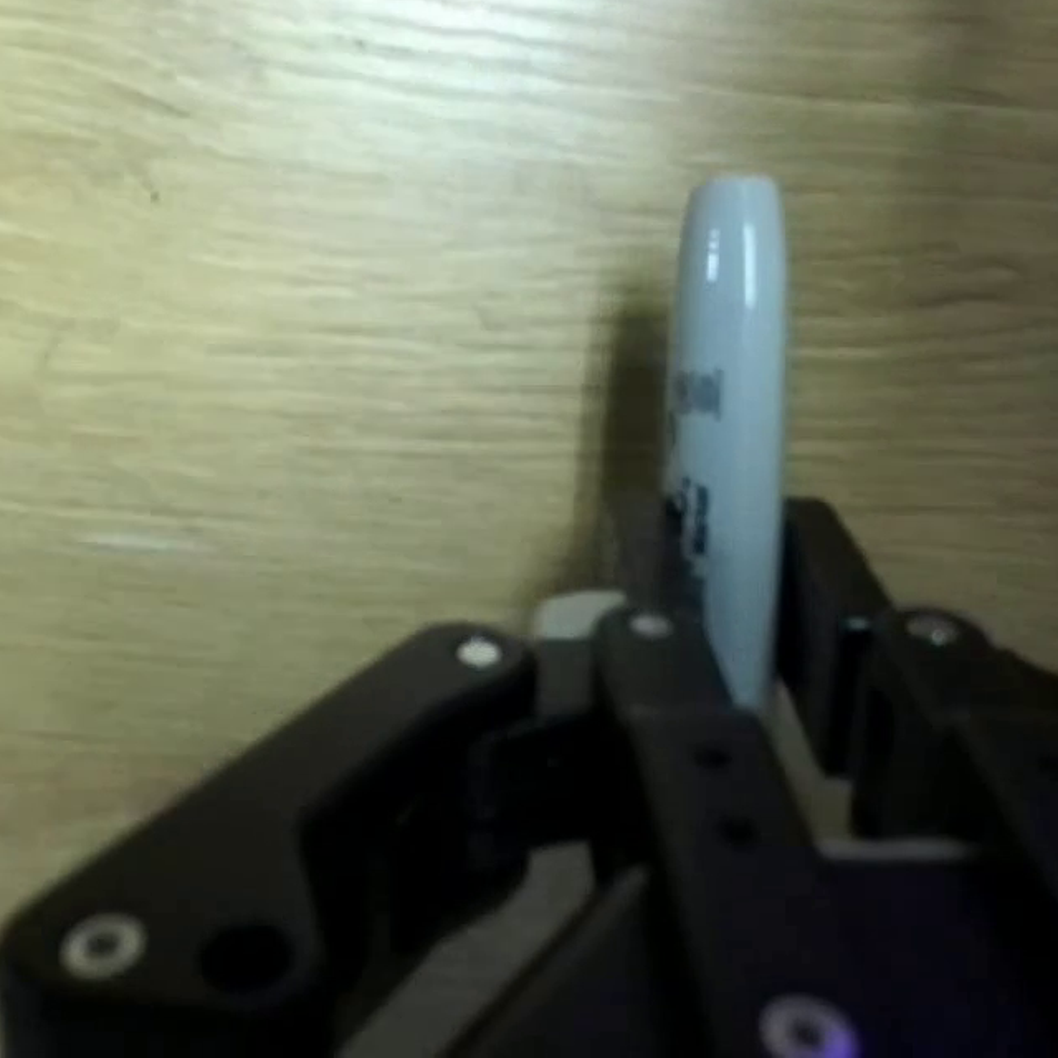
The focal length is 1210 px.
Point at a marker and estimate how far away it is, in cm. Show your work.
Location: (728, 291)
Edge pixels: (668, 439), (783, 442)
Apparent size = √((783 - 668)² + (442 - 439)²) = 115 px
Actual size ≈ 1.5 cm
Distance = focal length · actual size / apparent size = 1210 · 1.5 / 115 = 15.8 cm
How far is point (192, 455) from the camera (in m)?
0.207
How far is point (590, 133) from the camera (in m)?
0.201
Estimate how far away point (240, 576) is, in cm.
21.1
